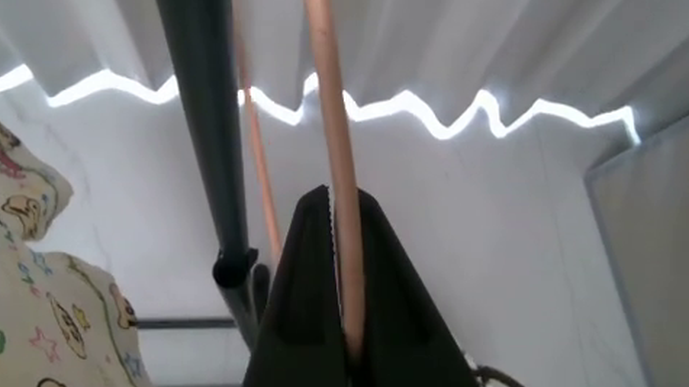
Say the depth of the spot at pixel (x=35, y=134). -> 1.093 m
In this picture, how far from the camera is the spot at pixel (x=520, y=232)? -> 1.232 m
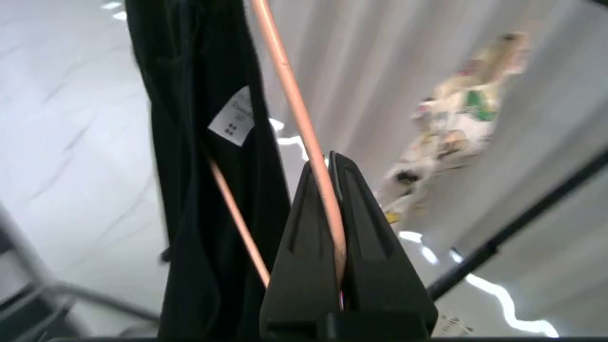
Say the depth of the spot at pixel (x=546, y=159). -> 0.902 m
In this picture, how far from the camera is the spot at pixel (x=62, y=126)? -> 1.350 m
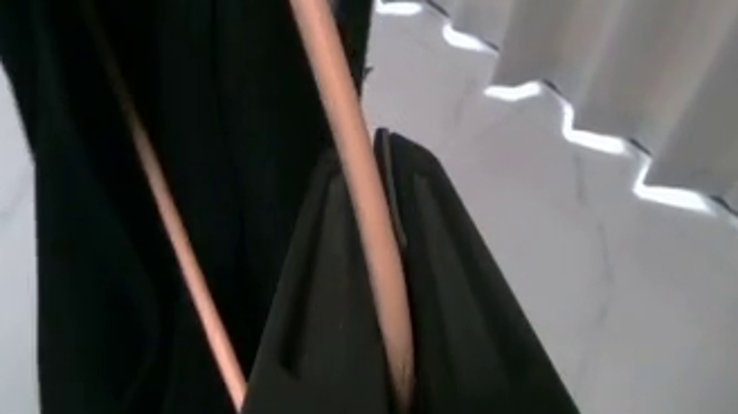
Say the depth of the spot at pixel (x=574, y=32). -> 1.505 m
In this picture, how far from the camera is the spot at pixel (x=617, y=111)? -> 1.501 m
